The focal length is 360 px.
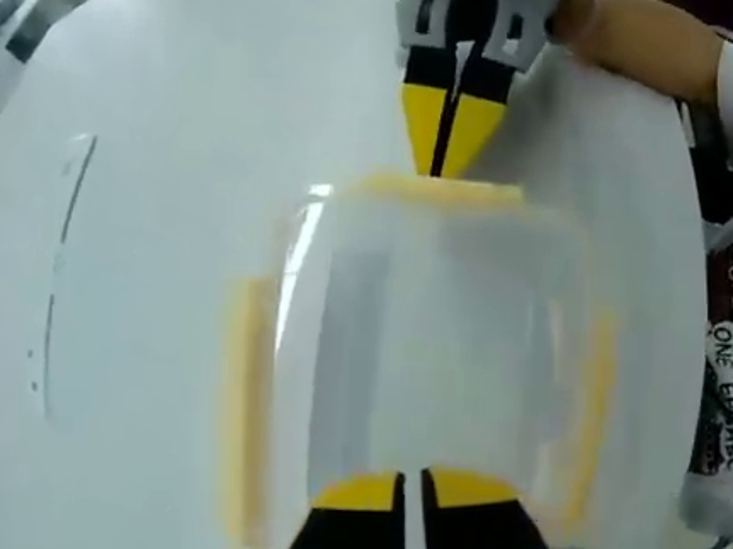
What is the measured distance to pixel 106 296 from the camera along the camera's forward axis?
0.763 feet

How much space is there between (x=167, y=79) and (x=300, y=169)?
205mm

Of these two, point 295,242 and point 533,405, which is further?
point 295,242

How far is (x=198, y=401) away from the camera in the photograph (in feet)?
0.669

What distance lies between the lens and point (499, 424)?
17.6 cm

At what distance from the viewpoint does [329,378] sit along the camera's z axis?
195 mm

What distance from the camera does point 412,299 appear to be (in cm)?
19.8

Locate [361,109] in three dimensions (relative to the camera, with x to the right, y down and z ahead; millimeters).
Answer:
(-6, -114, 229)

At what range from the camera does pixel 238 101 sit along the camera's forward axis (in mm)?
249

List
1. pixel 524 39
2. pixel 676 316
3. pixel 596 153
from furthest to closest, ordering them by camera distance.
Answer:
pixel 596 153
pixel 676 316
pixel 524 39

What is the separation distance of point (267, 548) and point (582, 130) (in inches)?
14.06

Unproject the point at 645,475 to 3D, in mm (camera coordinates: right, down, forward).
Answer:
(177, 128, 151)

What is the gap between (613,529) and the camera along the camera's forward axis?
0.480 feet

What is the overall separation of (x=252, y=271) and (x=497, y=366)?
155 mm

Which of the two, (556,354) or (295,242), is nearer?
(556,354)

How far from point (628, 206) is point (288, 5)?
343mm

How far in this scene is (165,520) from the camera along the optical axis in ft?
0.624

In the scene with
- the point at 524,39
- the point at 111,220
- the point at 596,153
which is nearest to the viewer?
the point at 524,39

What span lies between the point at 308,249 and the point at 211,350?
8.9 cm

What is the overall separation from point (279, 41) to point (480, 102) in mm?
217

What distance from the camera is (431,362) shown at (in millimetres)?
189

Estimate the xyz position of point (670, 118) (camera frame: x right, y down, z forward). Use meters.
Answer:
(0.247, -0.141, 0.198)

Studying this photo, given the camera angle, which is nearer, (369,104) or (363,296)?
(363,296)
